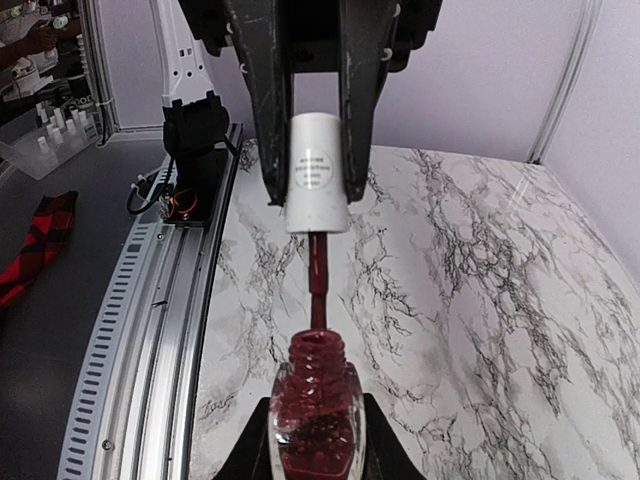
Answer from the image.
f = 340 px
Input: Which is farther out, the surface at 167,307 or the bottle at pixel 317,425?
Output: surface at 167,307
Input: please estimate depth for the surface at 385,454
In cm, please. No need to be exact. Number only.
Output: 6
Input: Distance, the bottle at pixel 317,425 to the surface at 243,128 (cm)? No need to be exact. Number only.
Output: 69
